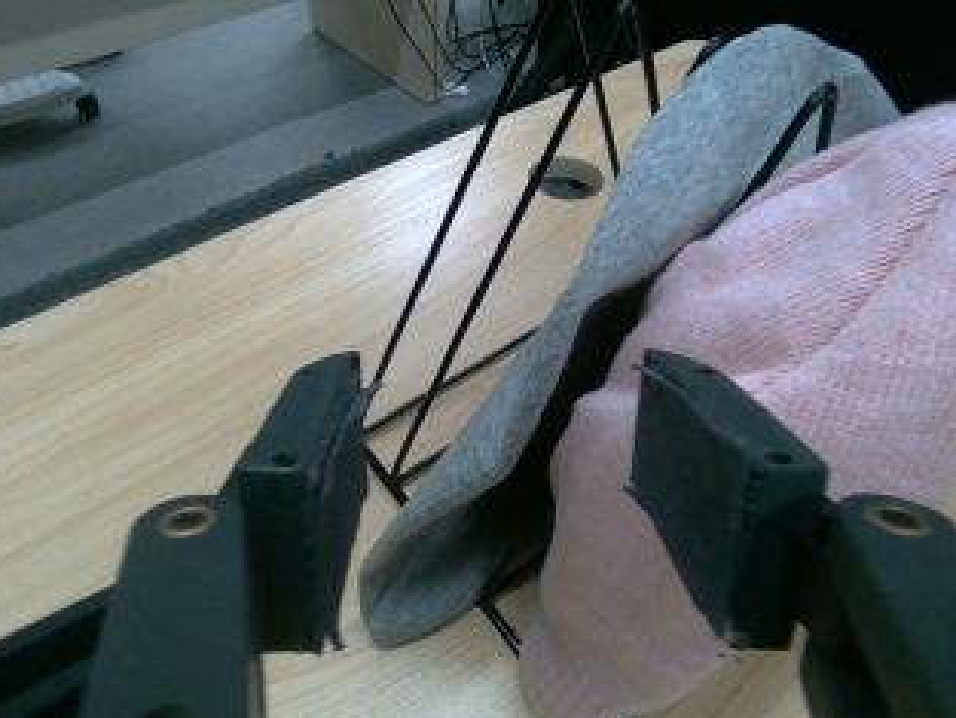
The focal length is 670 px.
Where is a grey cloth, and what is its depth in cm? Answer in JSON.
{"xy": [707, 145], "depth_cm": 15.3}
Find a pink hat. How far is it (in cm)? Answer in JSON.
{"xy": [862, 297], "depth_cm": 11.8}
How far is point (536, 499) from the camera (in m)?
0.26
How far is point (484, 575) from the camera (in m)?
0.25
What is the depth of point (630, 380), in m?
0.15
